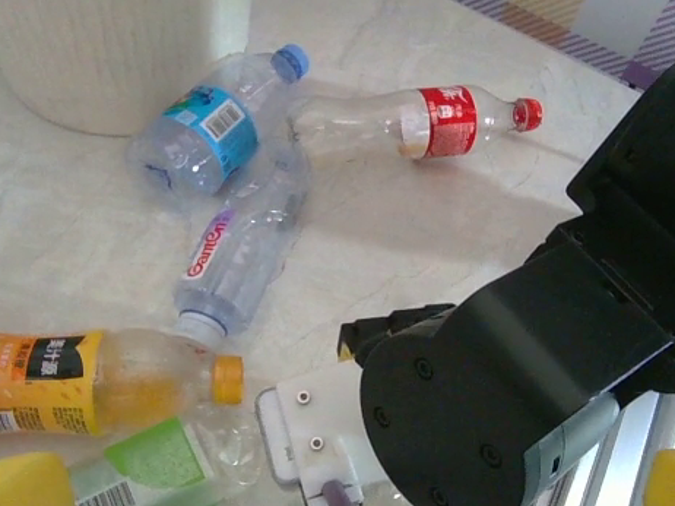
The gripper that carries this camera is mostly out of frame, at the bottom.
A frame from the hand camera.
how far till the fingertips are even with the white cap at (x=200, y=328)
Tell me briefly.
Around 0.239 m forward.
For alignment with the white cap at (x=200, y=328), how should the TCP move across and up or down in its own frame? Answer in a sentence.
It's 0.096 m left and 0.122 m down in the gripper's frame.
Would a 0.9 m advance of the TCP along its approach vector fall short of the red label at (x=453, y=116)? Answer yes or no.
No
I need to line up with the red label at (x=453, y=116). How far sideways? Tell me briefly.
It comes to 0.087 m right.
